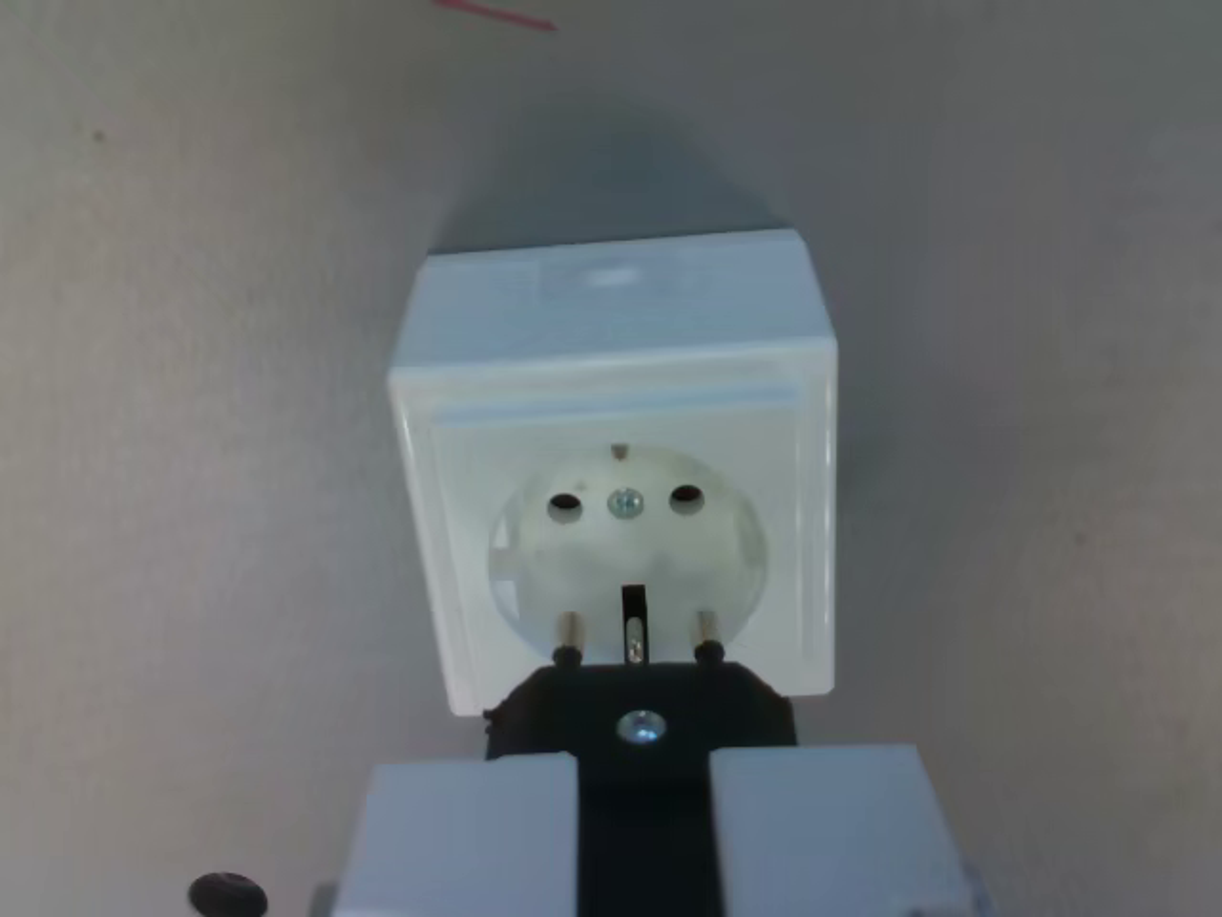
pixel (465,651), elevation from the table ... 4.9 centimeters
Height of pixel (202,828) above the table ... 0.0 centimeters
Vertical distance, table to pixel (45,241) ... 0.0 centimeters
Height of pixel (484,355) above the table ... 4.4 centimeters
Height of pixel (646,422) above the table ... 5.1 centimeters
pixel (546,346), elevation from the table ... 4.2 centimeters
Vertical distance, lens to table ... 18.9 centimeters
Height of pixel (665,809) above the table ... 11.3 centimeters
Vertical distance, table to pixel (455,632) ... 4.9 centimeters
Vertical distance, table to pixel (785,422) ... 5.0 centimeters
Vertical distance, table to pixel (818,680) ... 4.9 centimeters
